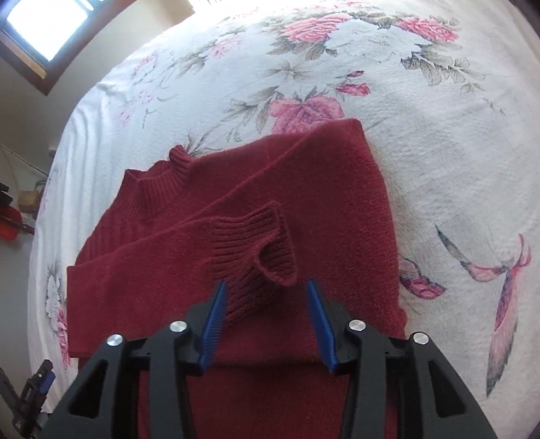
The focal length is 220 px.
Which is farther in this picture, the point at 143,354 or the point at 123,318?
the point at 123,318

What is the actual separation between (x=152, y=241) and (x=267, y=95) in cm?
22.5

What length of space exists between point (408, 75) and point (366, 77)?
0.05 m

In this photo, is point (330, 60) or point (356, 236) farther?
point (330, 60)

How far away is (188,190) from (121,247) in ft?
0.39

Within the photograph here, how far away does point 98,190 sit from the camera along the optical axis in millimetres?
349

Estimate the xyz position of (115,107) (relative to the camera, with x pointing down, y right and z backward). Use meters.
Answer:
(-0.340, -0.459, -0.482)

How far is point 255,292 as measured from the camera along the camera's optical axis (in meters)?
0.15

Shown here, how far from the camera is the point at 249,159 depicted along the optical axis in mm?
204

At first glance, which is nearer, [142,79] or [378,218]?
[378,218]

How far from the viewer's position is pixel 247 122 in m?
0.25

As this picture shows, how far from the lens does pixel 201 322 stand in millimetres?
82

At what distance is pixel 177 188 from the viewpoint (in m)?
0.25

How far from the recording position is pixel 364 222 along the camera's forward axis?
0.13 m

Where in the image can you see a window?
[46, 20]

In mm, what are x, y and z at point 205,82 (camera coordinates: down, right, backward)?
(-246, -114, -329)

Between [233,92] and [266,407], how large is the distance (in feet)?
1.22

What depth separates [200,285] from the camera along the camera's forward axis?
0.576 ft

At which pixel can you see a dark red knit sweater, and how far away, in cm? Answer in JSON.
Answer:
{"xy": [303, 205], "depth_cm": 16.2}
